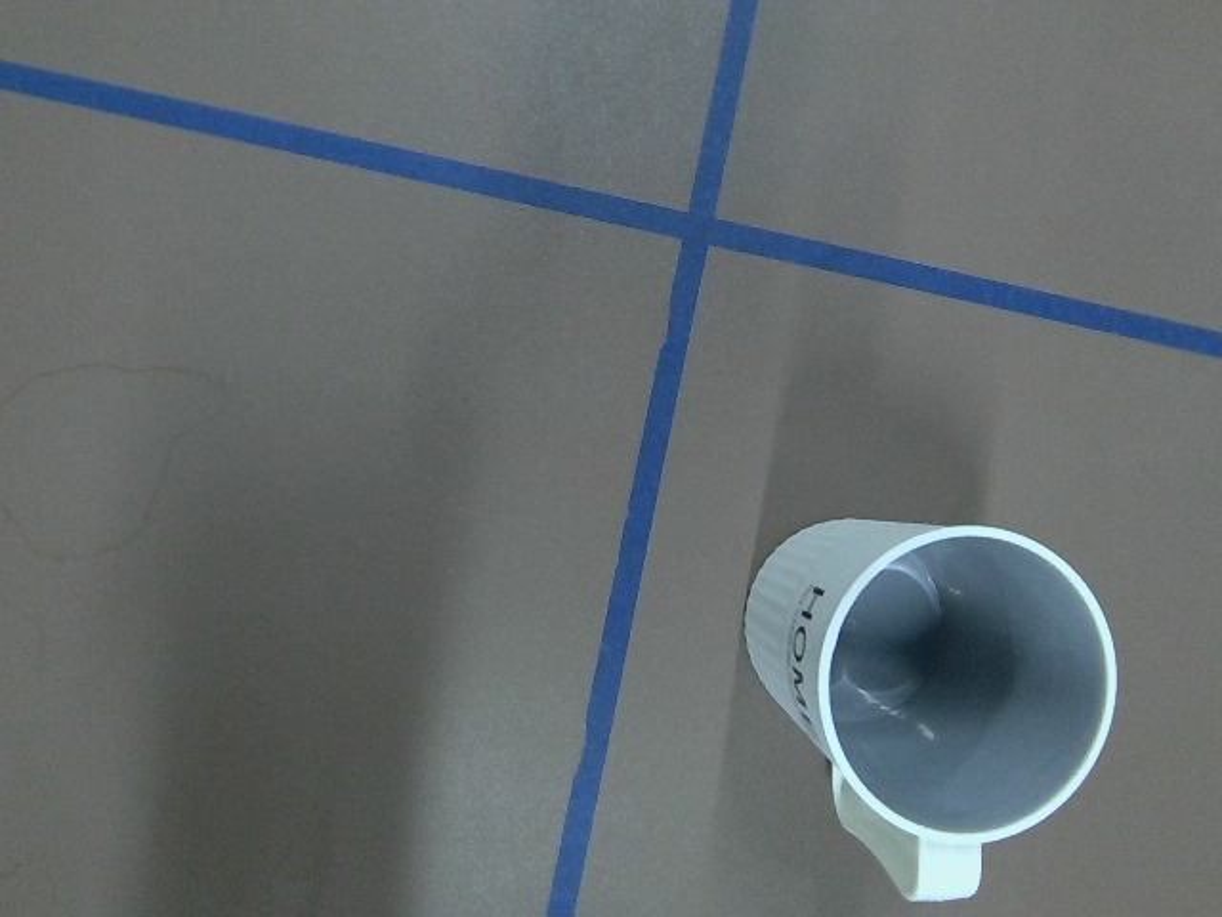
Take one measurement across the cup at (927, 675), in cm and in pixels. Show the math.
Physical size ≈ 8.0 cm
Edge pixels: (827, 761), (1063, 560)
Size in the image = √((1063 − 827)² + (761 − 560)²) = 310 px
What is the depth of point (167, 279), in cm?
30.5
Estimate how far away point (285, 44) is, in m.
0.31
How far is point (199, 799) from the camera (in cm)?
30.5
